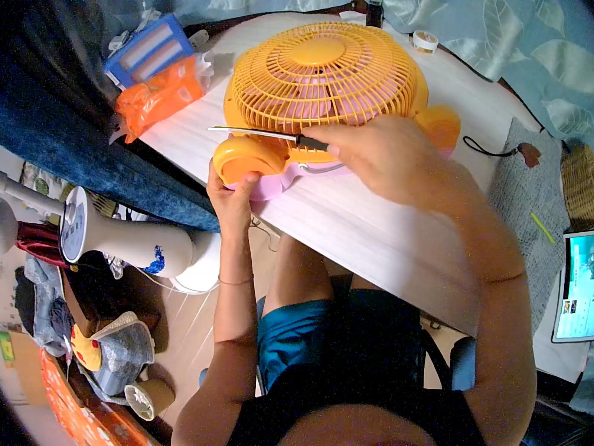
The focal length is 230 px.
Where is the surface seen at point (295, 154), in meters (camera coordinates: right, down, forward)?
(-0.002, -0.084, 0.273)

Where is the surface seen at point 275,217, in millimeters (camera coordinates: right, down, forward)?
(-32, -9, 337)

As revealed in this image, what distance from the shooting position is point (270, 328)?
0.53 meters

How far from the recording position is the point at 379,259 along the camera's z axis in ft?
0.98

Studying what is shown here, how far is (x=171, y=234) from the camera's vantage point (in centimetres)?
95.4

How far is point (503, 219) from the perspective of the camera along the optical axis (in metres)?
0.27

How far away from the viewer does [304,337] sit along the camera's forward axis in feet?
1.58

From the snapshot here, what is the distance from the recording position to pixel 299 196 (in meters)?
0.34

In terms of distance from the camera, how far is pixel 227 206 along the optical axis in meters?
0.29

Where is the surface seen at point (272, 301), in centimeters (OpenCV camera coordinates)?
(-6.5, 20.4, 56.6)

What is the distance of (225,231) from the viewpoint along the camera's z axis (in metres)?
0.31

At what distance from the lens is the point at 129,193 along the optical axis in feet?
1.87

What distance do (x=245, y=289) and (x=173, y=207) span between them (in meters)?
0.59
